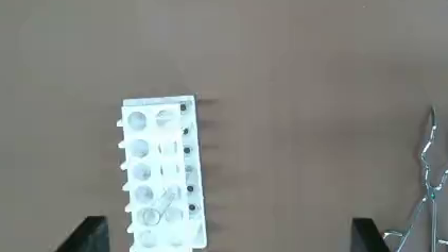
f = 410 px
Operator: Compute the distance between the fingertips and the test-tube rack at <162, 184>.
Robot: about 14.1 inches
